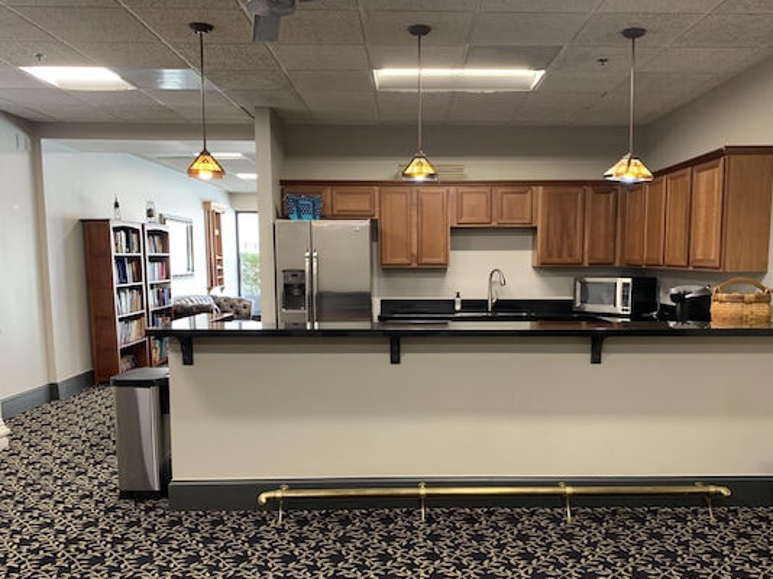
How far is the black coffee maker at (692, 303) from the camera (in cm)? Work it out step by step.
Opposite edges: (668, 300), (711, 300)
True span ≈ 29.8 cm
Span in pixels = 711 - 668 = 43 px
Focal length ≈ 660 px
Depth = focal length * true span / span in pixels = 660 * 29.8 / 43 = 457.4 cm
